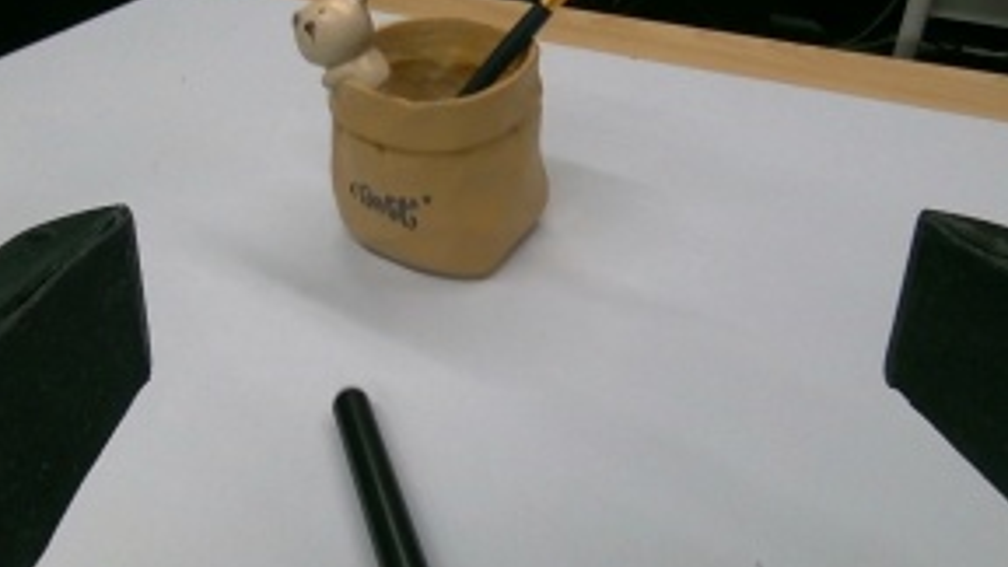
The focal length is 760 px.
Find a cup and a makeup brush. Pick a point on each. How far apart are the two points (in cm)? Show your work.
Cup: at (435, 152), depth ≈ 25.4 cm
Makeup brush: at (533, 22), depth ≈ 26.6 cm
Difference across the image ≈ 5.7 cm
Depth difference = 26.6 - 25.4 = 1.2 cm
Distance = √(difference across the image² + depth difference²) = √(5.7² + 1.2²) = 5.8 cm
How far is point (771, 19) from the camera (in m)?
1.62
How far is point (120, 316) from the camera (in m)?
0.08
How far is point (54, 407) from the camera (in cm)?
6.4
